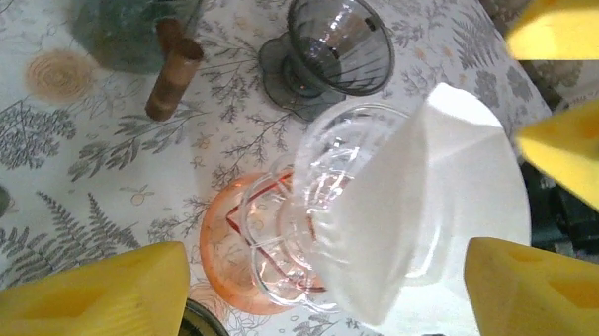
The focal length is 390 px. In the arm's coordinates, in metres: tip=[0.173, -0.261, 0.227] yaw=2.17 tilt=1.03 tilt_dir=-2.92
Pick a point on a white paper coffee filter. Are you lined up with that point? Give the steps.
White paper coffee filter: pixel (435, 205)
Where the gripper would land, going straight down: (161, 291)
Error right in the image ≈ 0.102 m
Error up in the image ≈ 0.037 m
Image right, in the arm's axes = (cos(yaw), sin(yaw)) = (cos(2.17), sin(2.17)) = (-0.564, 0.826)
Image up, in the arm's axes = (-sin(yaw), cos(yaw)) = (-0.826, -0.564)
Move = error right × image right + error up × image up = 0.102 × (-0.564, 0.826) + 0.037 × (-0.826, -0.564) = (-0.088, 0.063) m
Target = tip + move = (0.173, -0.261) + (-0.088, 0.063) = (0.085, -0.198) m
Distance to move = √((-0.088)² + 0.063²) = 0.108 m
Lined up (within 0.02 m)? 0.108 ≥ 0.02, so no
